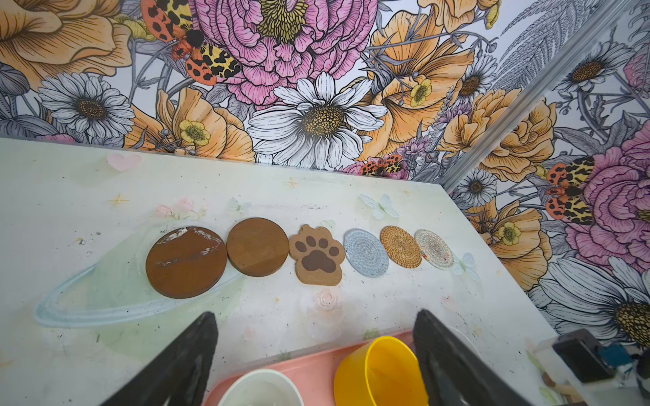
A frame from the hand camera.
Quick one: lateral offset from the jaws to the scratched brown disc? Tell me briefly. -> Around 194 millimetres left.
What is the depth value of the scratched brown disc? Tell me briefly. -> About 347 millimetres from the camera.
